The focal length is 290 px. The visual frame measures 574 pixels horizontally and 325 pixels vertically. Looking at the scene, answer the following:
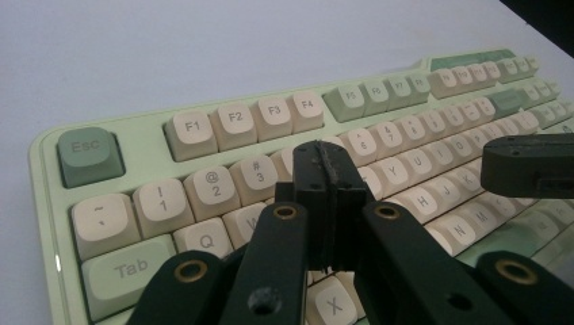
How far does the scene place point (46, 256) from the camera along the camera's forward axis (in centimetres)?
9.1

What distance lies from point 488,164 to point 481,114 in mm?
81

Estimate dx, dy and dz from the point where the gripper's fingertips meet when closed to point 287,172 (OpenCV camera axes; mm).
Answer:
(-10, 2, 12)

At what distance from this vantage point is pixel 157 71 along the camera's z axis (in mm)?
183

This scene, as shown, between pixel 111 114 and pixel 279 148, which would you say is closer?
pixel 279 148

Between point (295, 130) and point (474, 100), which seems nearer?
point (295, 130)

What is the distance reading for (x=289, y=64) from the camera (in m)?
0.222

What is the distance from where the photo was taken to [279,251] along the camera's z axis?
2.36 inches

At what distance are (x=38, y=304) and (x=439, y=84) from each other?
0.766 ft

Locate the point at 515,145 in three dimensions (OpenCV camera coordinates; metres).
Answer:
(0.100, -0.008, 0.128)

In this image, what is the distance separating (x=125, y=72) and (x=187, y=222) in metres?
0.120

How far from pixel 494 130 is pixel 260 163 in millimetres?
161

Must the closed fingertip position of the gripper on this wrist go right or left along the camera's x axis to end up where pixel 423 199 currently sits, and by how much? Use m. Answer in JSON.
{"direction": "right", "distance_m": 0.055}

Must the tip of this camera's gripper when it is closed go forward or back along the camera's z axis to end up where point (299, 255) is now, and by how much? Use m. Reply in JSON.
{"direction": "back", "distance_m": 0.053}

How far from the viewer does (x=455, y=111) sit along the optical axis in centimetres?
18.1

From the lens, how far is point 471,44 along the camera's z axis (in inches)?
13.21

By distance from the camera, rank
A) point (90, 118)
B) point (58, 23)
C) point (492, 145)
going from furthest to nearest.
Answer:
point (58, 23), point (90, 118), point (492, 145)

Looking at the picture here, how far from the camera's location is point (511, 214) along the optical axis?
15.3cm

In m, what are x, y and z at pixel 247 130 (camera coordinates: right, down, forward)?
(-0.017, -0.014, 0.127)

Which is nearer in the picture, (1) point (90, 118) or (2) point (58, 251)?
(2) point (58, 251)

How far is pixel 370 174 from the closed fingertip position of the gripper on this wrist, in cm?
4.0

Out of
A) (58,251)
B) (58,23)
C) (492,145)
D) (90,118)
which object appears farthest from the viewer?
(58,23)

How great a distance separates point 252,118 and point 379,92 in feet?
0.261

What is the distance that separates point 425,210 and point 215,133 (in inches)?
4.02

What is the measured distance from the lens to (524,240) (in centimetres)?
14.7

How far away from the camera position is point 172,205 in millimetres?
102

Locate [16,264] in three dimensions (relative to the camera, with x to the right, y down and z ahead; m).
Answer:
(-0.102, 0.039, 0.110)
